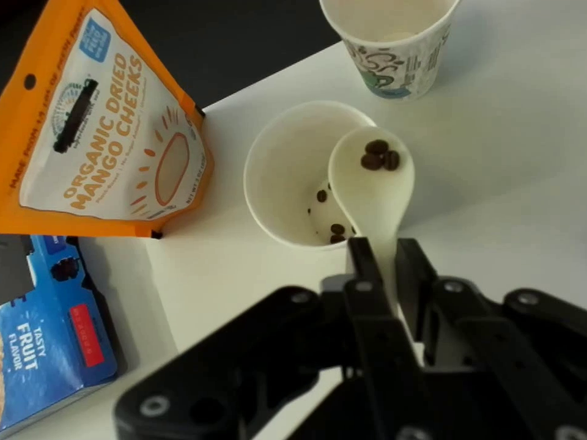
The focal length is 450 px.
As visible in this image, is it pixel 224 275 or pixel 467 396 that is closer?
pixel 467 396

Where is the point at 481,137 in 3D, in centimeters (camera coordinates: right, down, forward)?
(14.3, -6.3, 34.1)

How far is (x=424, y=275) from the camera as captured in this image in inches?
5.37

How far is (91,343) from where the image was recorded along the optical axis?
0.36 m

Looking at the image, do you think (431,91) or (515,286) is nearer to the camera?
(515,286)

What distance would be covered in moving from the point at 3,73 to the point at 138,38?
27.88 inches

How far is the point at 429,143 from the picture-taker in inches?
13.84

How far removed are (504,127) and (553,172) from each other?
1.91 inches

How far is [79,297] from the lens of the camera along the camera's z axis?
1.221ft

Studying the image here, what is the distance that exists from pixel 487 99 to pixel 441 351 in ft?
0.92

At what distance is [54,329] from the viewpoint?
14.38 inches

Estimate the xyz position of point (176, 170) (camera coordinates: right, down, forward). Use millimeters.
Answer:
(-89, -38, 343)

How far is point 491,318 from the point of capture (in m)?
0.10

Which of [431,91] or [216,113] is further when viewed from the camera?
[216,113]

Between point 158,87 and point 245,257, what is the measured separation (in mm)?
149

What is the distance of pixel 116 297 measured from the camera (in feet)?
1.32

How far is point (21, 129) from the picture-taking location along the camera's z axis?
0.21 meters
